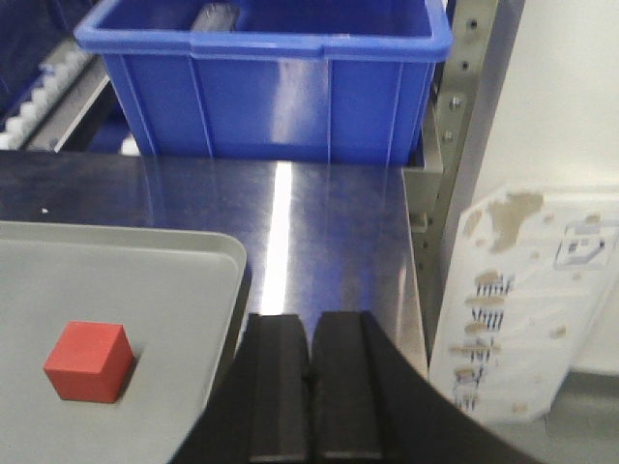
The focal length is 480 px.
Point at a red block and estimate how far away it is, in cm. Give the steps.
Position in the image: (89, 362)
Opposite edges: (48, 358), (131, 365)
Size in the image = √((131 − 48)² + (365 − 358)²) = 83 px
Real size ≈ 5.1 cm
Depth = focal length × real size ÷ size in the image = 480 × 5.1 ÷ 83 = 29.5 cm
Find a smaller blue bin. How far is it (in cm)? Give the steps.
Position in the image: (316, 79)
Opposite edges: (113, 82), (429, 82)
Size in the image = 429 − 113 = 316 px
Real size ≈ 32.4 cm
Depth = focal length × real size ÷ size in the image = 480 × 32.4 ÷ 316 = 49.2 cm
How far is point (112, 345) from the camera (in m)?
0.297
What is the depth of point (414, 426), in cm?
7.3
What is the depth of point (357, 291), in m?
0.384
